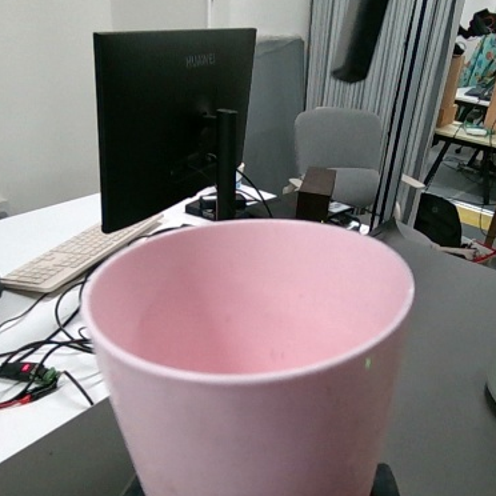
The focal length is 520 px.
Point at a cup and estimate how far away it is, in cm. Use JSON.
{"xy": [248, 336], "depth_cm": 14.9}
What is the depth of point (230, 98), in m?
1.102
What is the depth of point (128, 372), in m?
0.083
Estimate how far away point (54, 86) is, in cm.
225.4
